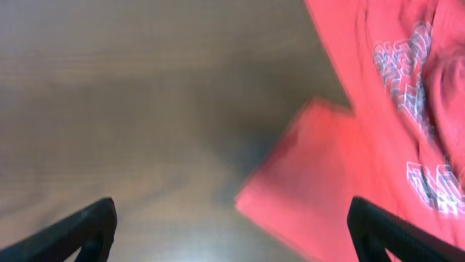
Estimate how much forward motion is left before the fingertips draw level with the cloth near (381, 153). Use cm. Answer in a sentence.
Along the gripper's pointing direction, the cloth near (381, 153) lies ahead of the fingertips by 19.5cm.
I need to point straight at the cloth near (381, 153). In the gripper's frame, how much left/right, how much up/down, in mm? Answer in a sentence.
The sideways and vertical offset from the gripper's axis to the cloth near (381, 153) is 196mm to the right and 83mm down.
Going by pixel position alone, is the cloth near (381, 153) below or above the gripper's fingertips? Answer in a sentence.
In the photo, the cloth near (381, 153) is above the gripper's fingertips.
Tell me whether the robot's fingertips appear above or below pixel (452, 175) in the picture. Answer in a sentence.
The robot's fingertips appear below pixel (452, 175) in the picture.
